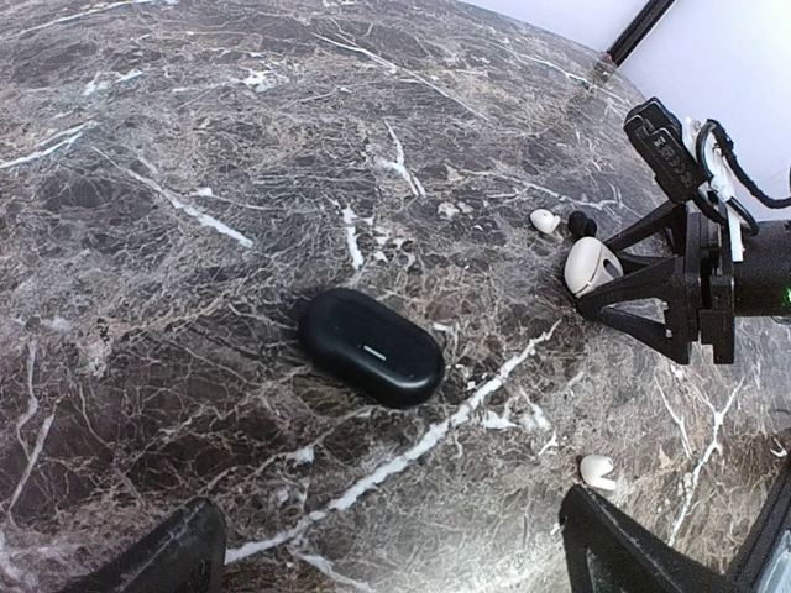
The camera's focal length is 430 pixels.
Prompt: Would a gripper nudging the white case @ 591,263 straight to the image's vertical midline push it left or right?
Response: left

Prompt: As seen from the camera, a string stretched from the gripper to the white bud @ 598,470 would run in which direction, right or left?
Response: right

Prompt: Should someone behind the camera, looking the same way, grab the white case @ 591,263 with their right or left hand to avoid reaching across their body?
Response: right

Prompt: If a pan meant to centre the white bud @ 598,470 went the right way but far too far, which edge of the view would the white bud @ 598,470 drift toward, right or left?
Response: left

